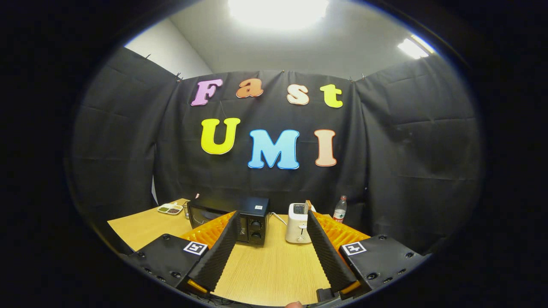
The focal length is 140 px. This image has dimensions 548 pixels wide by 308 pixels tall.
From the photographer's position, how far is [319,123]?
1003 millimetres

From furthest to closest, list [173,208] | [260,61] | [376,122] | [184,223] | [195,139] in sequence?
[260,61] → [195,139] → [376,122] → [173,208] → [184,223]

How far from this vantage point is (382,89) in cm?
73.4

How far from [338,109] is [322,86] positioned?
0.925ft

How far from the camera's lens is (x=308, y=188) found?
3.176 feet

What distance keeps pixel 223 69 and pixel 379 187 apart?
10.390 ft

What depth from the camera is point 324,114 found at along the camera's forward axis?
1010 mm

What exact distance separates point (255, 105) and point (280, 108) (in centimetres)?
19.9

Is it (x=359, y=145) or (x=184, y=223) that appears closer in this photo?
(x=184, y=223)

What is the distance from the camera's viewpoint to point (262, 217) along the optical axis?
0.463 metres

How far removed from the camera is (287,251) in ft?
1.431

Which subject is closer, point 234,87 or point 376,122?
point 376,122

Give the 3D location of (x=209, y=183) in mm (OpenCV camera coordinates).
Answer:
(-518, 206, 962)

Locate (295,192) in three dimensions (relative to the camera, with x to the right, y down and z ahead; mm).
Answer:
(128, 269, 965)

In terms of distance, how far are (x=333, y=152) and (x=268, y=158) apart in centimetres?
47.9

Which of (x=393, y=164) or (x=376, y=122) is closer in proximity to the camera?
(x=393, y=164)

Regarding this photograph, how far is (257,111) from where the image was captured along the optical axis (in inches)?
39.87

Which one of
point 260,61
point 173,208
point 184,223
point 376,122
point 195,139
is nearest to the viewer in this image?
point 184,223

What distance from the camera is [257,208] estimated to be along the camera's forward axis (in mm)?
520

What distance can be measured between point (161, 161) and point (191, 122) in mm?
503

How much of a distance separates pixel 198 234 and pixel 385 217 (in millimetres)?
1008

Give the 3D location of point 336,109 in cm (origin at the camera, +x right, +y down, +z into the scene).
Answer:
(48.0, -46.9, 101.3)

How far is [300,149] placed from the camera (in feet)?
3.235
